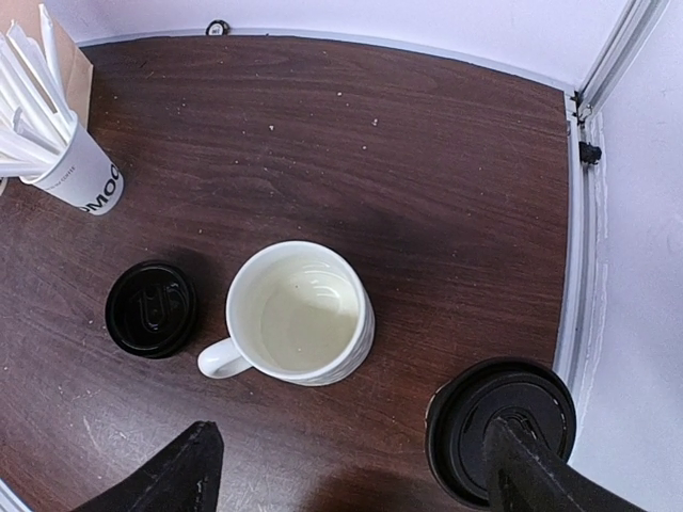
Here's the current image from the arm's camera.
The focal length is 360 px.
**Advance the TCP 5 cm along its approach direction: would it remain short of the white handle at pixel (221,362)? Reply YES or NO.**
YES

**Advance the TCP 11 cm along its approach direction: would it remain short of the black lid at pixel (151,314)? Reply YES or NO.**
YES

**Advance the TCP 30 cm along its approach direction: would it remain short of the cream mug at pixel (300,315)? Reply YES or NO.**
NO

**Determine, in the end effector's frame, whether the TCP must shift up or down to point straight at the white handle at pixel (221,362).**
Down

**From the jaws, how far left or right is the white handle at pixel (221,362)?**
Left: 3.4 in

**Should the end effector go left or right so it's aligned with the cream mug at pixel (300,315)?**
Left

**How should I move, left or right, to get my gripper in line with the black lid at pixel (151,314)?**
Left

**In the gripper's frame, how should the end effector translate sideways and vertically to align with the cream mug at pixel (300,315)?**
Left: 1.6 in / down: 3.1 in

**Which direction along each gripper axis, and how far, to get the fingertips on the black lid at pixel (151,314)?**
Left: 7.1 in / down: 3.2 in / forward: 7.2 in

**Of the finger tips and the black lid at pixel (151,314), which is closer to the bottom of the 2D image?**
The finger tips

